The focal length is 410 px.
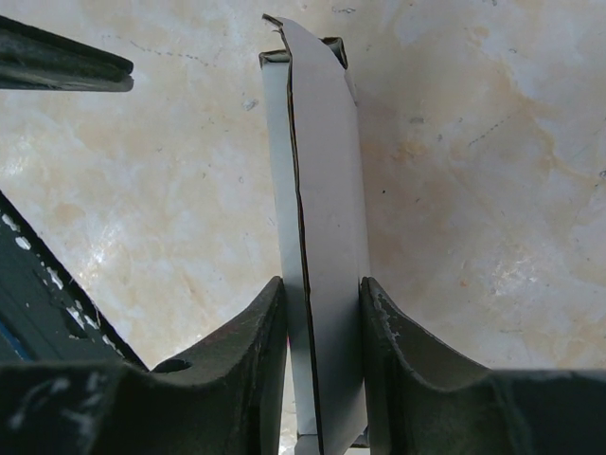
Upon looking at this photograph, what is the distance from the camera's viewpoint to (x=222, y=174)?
226 mm

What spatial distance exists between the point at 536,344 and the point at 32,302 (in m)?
0.309

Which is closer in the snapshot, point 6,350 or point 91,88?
point 91,88

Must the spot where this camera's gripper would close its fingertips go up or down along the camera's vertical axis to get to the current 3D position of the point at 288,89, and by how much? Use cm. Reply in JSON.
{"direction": "up", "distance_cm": 5.8}

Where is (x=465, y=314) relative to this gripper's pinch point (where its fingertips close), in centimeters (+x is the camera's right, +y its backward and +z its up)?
(7.0, -4.5, -2.1)

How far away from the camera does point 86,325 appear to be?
0.906 feet

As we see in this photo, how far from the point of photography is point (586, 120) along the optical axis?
163 millimetres

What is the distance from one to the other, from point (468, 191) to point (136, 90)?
0.612 ft

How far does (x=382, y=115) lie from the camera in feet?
0.630

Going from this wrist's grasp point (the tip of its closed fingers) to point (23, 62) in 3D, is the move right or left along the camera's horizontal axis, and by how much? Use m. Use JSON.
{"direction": "left", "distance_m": 0.055}

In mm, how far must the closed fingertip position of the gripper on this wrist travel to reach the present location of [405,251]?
66

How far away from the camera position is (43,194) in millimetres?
272

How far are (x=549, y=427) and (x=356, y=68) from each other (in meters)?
0.187

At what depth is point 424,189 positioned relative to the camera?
0.626ft

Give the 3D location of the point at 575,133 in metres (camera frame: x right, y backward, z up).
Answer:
(0.117, -0.165, 0.041)

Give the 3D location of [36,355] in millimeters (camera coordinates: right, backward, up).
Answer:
(-181, -293, -88)

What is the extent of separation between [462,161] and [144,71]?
0.176 metres

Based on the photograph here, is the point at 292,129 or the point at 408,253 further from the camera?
the point at 408,253

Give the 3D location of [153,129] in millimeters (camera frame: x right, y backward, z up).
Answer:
(-83, -236, 55)

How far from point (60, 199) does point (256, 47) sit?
0.158 metres

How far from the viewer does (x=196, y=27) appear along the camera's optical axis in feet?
0.714

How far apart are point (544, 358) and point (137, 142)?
0.798 feet

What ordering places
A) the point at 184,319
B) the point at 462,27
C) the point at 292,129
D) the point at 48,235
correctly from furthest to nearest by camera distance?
the point at 48,235 → the point at 184,319 → the point at 462,27 → the point at 292,129

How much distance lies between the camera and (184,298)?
0.248m

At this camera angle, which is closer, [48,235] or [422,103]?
[422,103]

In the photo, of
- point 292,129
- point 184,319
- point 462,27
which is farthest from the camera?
point 184,319

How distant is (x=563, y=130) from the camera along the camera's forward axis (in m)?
0.167
